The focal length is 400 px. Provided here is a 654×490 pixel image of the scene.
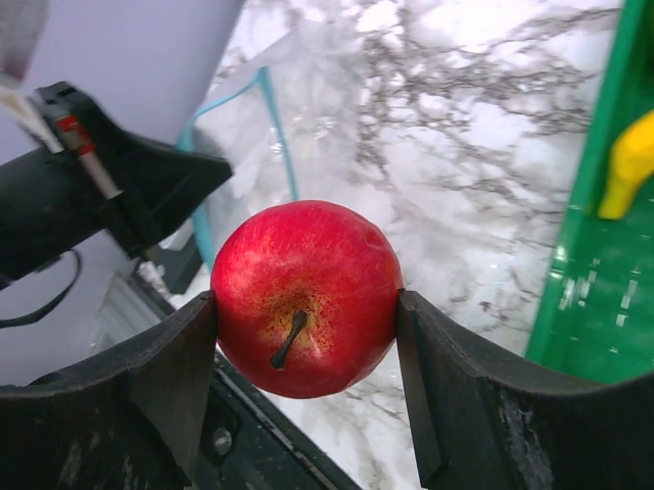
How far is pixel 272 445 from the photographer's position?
44.6 cm

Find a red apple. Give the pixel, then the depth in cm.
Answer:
[305, 296], 12.5 cm

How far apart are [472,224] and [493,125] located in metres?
0.093

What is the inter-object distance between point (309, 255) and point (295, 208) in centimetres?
2.2

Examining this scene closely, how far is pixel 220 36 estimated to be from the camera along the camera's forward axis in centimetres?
67.1

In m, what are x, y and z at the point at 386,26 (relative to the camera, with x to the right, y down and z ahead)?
(0.064, -0.252, 0.451)

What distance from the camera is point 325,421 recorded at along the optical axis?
1.354ft

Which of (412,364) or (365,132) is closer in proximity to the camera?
(412,364)

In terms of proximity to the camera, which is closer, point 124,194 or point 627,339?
point 124,194

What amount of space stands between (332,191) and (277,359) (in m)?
0.350

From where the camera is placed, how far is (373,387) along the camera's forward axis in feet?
1.274

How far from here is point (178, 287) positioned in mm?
568

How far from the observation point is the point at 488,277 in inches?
13.53

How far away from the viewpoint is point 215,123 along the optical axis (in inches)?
23.91

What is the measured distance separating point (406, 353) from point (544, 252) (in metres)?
0.245

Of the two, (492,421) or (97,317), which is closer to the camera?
(492,421)

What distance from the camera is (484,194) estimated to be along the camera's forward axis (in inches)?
14.07

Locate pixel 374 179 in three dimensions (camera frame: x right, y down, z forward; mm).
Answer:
(47, -73, 427)
